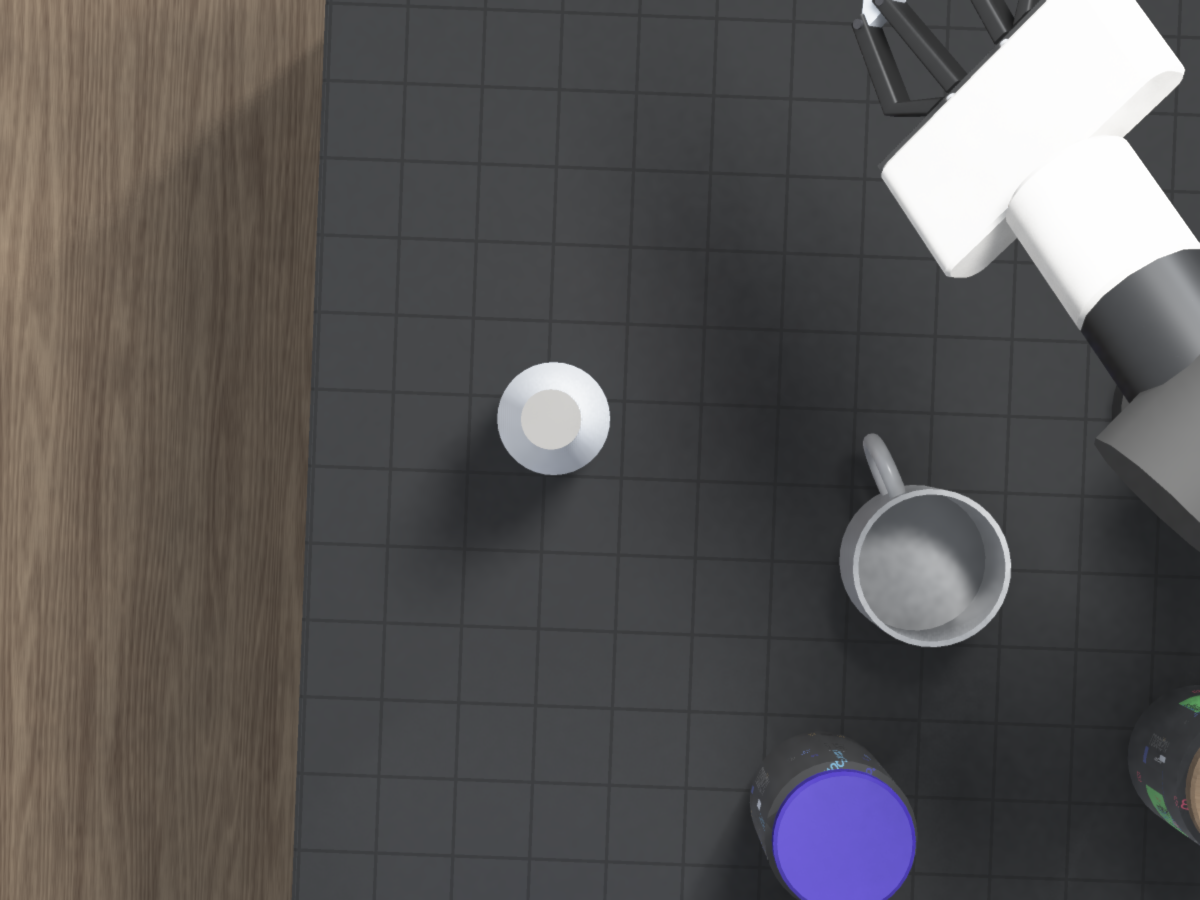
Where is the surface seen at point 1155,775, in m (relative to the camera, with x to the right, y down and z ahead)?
(0.309, 0.181, 1.439)

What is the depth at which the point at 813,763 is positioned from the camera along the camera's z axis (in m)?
1.39

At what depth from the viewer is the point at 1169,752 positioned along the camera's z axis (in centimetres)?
141.7

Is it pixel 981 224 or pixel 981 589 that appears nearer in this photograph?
pixel 981 224

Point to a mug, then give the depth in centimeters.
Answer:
(922, 559), 151.3 centimeters

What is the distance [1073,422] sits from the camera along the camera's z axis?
151.6 centimetres

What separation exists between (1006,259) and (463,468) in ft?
1.12

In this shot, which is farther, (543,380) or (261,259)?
(261,259)

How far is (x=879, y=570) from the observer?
4.962 ft

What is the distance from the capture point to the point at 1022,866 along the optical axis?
1520 mm

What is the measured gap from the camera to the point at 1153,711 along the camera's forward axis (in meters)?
1.50

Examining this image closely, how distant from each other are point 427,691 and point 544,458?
0.23 meters

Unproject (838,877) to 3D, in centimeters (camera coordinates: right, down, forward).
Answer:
(12.6, 22.6, 136.6)

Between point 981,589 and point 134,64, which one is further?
point 134,64

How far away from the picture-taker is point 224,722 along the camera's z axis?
7.805ft

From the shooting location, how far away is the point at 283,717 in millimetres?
2379

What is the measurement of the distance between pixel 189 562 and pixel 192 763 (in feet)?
0.61

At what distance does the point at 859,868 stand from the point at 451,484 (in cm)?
33.6
